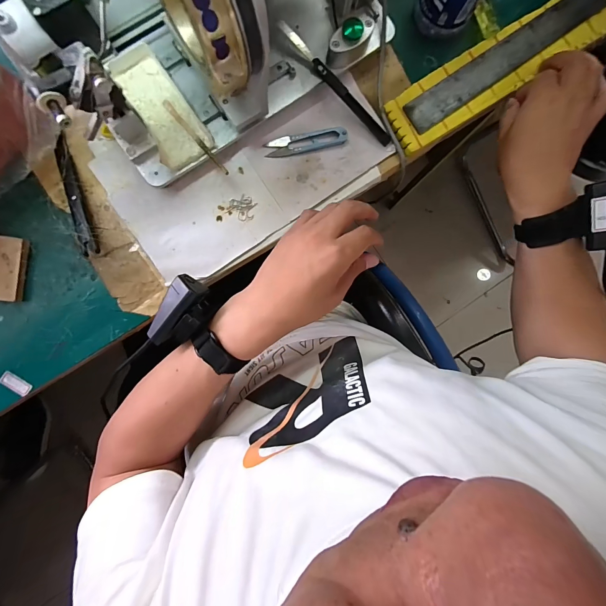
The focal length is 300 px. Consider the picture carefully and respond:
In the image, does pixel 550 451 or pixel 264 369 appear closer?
pixel 550 451

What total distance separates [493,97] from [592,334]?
313 mm

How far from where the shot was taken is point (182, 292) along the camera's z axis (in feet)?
0.944

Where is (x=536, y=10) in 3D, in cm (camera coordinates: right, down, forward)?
(29.9, -37.6, 38.9)

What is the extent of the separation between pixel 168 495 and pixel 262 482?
0.109 m

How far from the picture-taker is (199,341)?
0.296 meters

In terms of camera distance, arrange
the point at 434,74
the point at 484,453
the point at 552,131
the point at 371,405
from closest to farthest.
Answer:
1. the point at 484,453
2. the point at 371,405
3. the point at 552,131
4. the point at 434,74

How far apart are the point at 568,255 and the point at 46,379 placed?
2.032 feet

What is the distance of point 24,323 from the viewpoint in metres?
0.350

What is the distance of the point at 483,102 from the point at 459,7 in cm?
10.4

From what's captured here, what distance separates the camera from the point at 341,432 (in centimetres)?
26.4

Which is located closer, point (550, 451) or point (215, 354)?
point (550, 451)

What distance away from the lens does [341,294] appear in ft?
1.028

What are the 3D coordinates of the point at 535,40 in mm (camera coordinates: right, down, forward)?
(293, -331, 382)

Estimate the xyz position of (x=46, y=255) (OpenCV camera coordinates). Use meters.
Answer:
(-0.301, -0.056, 0.356)

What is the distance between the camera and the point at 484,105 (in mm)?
383

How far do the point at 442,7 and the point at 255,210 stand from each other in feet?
1.041

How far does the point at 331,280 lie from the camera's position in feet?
0.941

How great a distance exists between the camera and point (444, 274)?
1061mm

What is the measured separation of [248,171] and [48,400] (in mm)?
988

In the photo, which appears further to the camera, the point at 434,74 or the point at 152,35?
the point at 434,74

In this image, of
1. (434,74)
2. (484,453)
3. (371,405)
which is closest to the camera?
(484,453)

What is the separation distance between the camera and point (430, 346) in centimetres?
50.4
